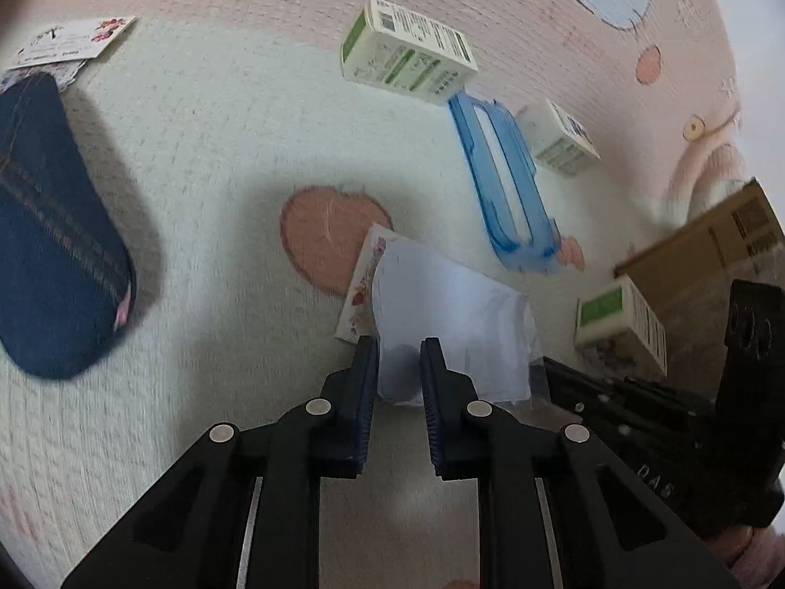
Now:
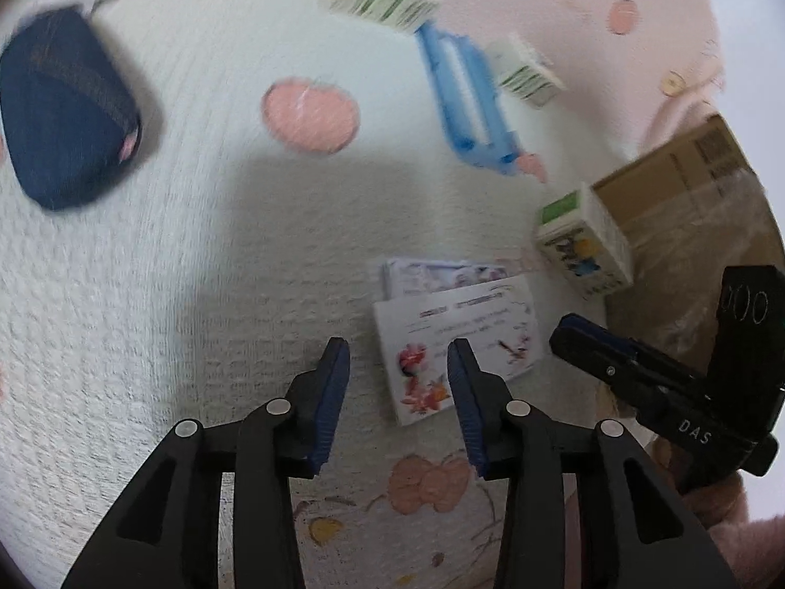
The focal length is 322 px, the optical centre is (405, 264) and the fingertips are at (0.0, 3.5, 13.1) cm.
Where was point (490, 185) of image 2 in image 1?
[534, 292]
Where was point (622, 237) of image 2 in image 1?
[657, 324]
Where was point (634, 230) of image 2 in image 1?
[668, 312]
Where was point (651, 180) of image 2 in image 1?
[687, 256]
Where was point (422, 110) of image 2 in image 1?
[459, 208]
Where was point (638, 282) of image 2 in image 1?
[670, 370]
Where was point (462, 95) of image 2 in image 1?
[499, 179]
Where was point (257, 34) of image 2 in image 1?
[266, 115]
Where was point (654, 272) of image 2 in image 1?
[685, 359]
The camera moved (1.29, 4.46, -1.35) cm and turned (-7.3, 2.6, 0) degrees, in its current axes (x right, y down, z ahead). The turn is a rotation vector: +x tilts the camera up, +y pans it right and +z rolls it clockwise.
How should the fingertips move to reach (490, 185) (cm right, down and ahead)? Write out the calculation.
In image 1: (534, 292)
Lens distortion: too large to triangulate
Depth by eye ≈ 20.4 cm
Right of the camera ≈ 5.7 cm
Down from the camera ≈ -5.3 cm
From the fingertips = (right, down, depth) - fingertips = (5.7, -5.3, 20.4) - (0.0, 3.5, 13.1) = (5.7, -8.8, 7.3) cm
Is that point where the fingertips would close? no
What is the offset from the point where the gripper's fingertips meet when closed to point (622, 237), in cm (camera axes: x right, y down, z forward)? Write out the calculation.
In image 1: (657, 324)
Lens distortion: too large to triangulate
Depth by eye ≈ 21.5 cm
Right of the camera ≈ 17.5 cm
Down from the camera ≈ -2.2 cm
From the fingertips = (right, down, depth) - fingertips = (17.5, -2.2, 21.5) - (0.0, 3.5, 13.1) = (17.5, -5.7, 8.4) cm
Is that point where the fingertips would close? no
